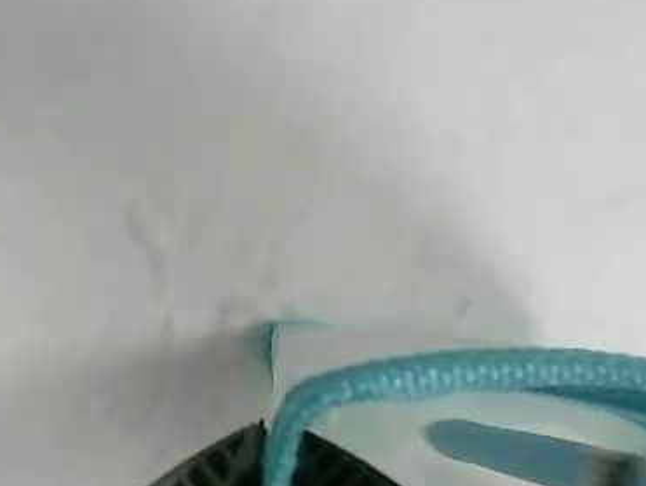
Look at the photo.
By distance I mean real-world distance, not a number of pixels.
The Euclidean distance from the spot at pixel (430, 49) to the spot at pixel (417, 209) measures 0.067 metres.
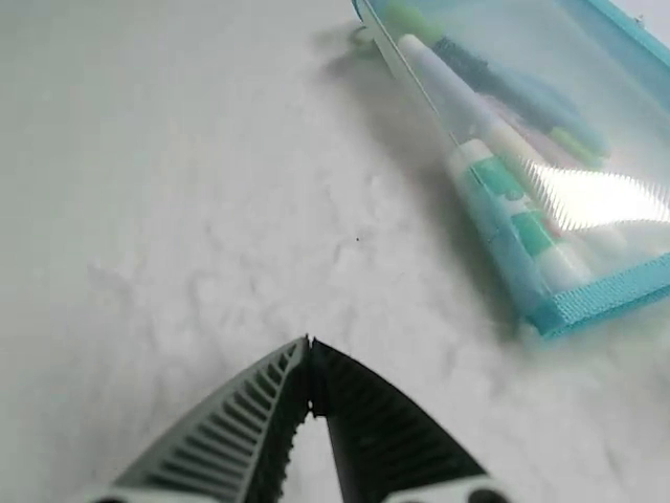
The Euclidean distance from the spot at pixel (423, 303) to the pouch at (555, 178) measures 0.080 metres.
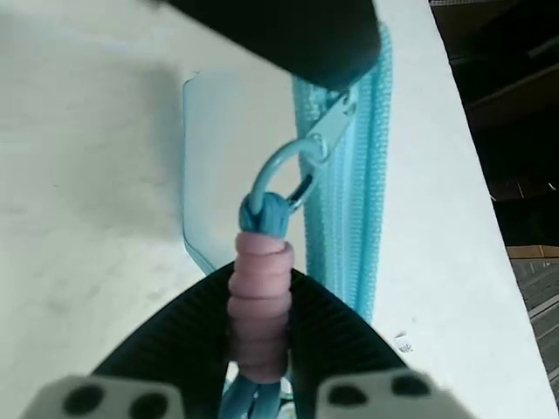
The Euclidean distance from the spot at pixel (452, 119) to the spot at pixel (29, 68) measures 0.372 metres.
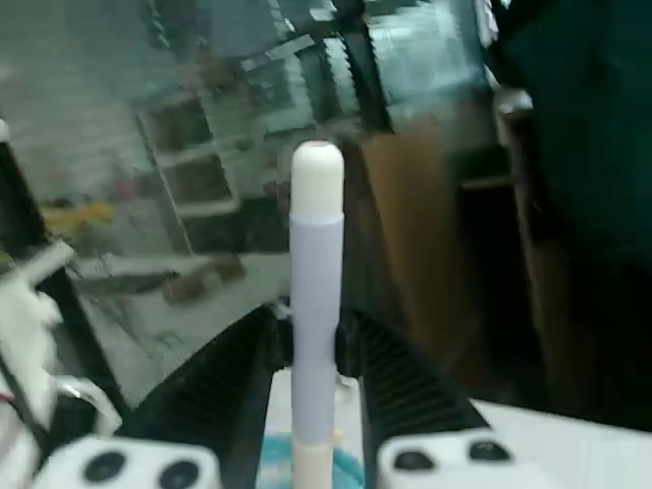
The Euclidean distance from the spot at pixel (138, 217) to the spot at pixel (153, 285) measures 0.115 metres.
